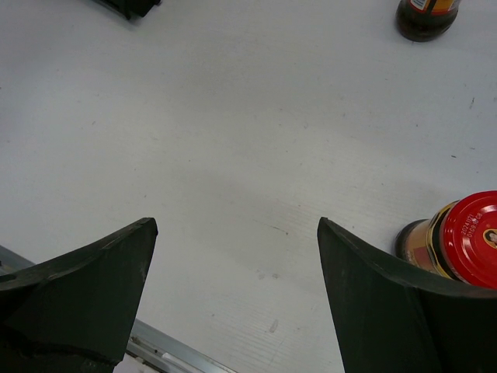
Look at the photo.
the red-lidded jar at <453, 245> depth from viewpoint:
188mm
the red lid depth from viewpoint:
187mm
required lateral move for the red-lidded jar at <453, 245>:
Right
